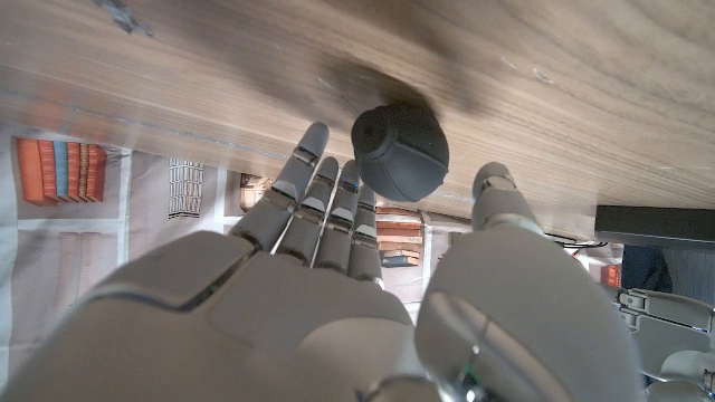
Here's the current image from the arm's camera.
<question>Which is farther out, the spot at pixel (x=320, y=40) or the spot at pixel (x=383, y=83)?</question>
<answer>spot at pixel (x=383, y=83)</answer>
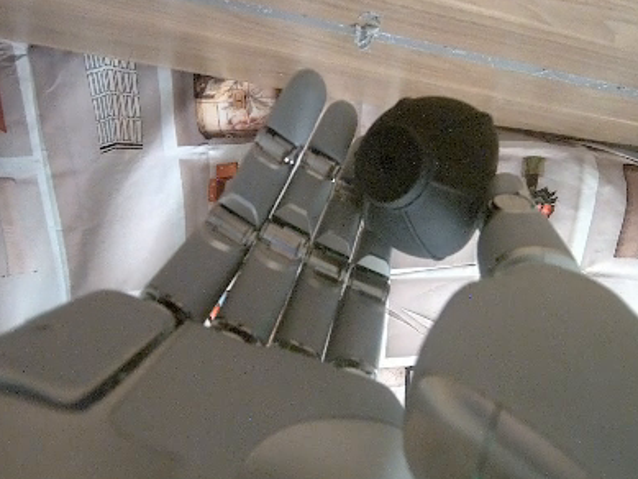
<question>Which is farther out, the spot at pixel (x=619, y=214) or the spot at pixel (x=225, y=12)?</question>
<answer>spot at pixel (x=619, y=214)</answer>
